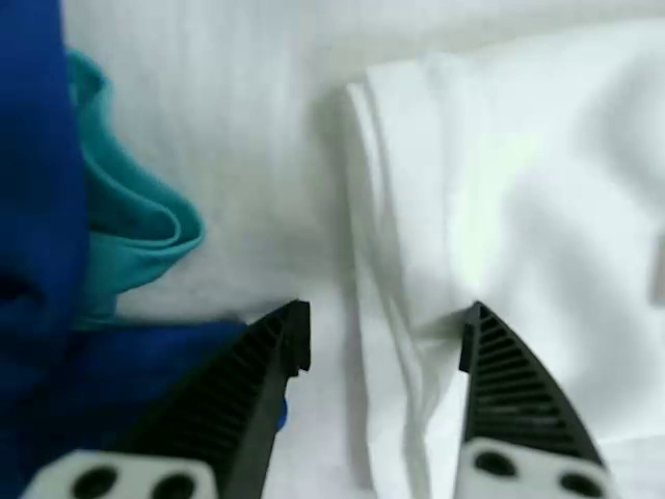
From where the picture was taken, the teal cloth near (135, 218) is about 10 centimeters away.
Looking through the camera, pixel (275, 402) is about 10 centimeters away.
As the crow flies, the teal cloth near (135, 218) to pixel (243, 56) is 4 centimeters.
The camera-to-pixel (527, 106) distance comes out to 10 centimeters.
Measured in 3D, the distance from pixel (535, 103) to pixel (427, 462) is 10 centimeters.
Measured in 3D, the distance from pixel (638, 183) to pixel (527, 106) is 3 centimeters.
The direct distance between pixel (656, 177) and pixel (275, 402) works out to 10 centimeters.
